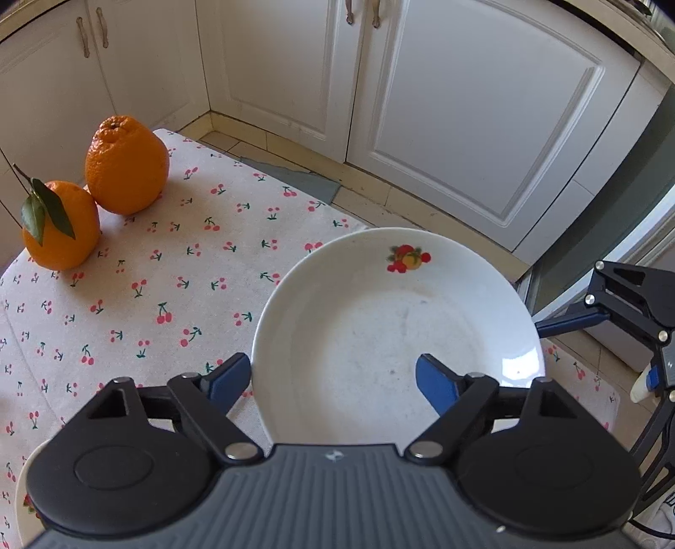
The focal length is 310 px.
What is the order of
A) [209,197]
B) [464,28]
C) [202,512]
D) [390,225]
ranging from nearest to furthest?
1. [202,512]
2. [209,197]
3. [464,28]
4. [390,225]

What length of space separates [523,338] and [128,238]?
1.057ft

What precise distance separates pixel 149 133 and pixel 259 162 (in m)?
0.92

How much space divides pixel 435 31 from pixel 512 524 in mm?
758

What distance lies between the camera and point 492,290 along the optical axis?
0.629ft

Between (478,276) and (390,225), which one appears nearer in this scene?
(478,276)

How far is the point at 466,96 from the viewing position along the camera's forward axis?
0.58 m

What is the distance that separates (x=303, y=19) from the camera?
23.50 inches

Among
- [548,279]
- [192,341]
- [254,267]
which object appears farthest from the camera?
[548,279]

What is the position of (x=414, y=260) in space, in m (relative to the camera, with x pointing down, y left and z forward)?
(-0.016, -0.053, 0.206)

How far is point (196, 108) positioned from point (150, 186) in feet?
3.47

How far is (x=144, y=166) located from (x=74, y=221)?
76mm

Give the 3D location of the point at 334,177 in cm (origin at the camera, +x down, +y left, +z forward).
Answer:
(-36.2, 0.0, 102.8)

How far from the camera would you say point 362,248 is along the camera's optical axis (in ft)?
0.66

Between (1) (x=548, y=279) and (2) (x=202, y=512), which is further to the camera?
(1) (x=548, y=279)

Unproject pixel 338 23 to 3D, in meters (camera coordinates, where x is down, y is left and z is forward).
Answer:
(-0.628, -0.011, 0.565)

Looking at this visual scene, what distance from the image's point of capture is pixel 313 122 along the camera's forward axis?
88.6 cm

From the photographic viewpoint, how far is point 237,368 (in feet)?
0.41

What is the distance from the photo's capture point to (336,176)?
1.02 metres

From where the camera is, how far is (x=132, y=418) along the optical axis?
0.07m

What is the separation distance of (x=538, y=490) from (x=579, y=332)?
114.9 cm

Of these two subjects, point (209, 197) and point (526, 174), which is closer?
point (209, 197)

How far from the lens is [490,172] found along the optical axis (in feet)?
2.29
